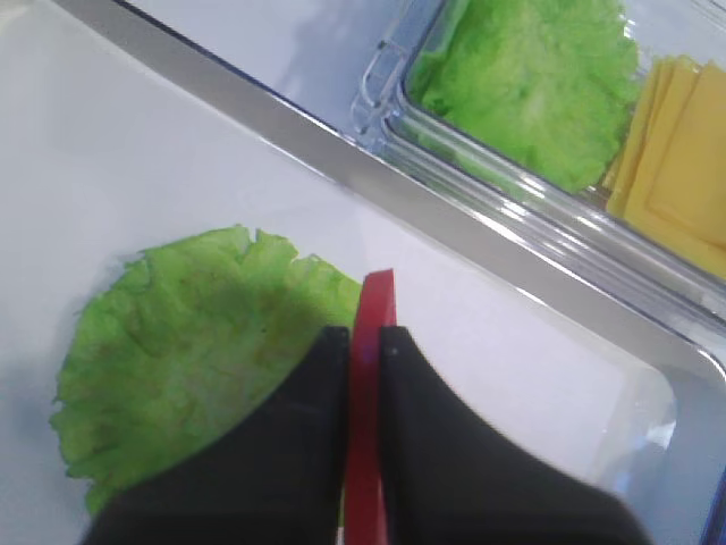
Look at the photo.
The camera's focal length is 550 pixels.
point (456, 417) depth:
8.0 cm
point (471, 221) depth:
22.7 cm
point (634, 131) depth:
24.1 cm
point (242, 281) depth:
20.3 cm
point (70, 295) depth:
20.7 cm
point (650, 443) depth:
25.0 cm
